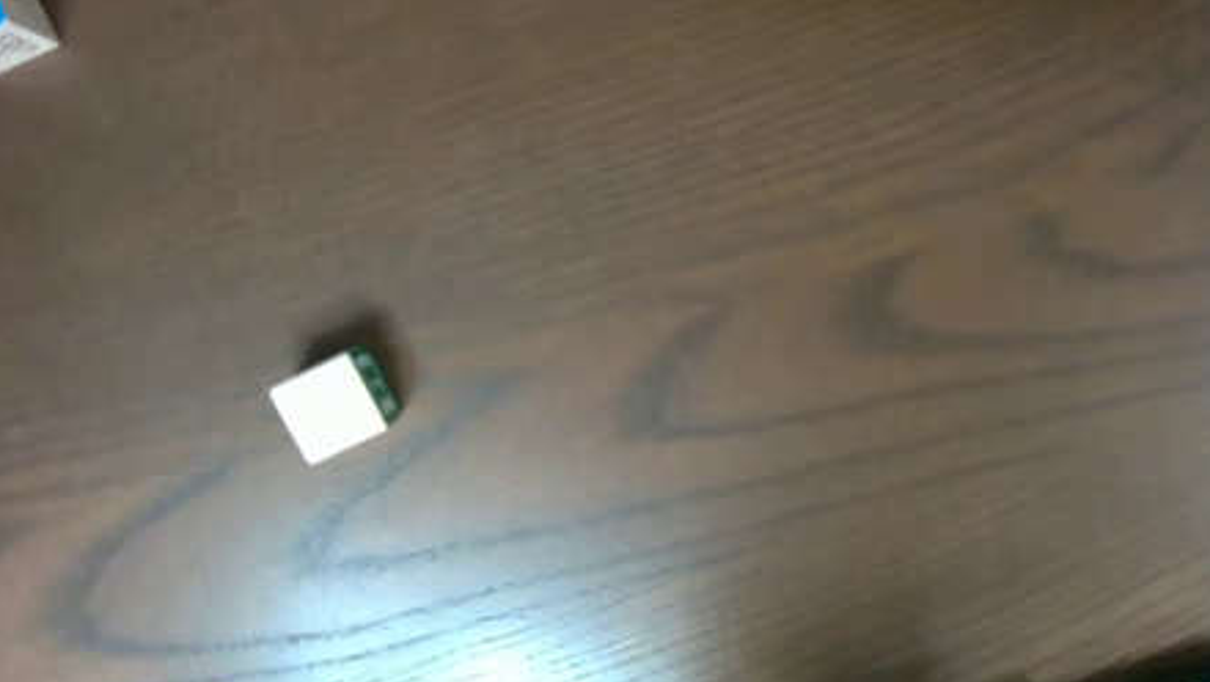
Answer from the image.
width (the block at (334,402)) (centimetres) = 3.6
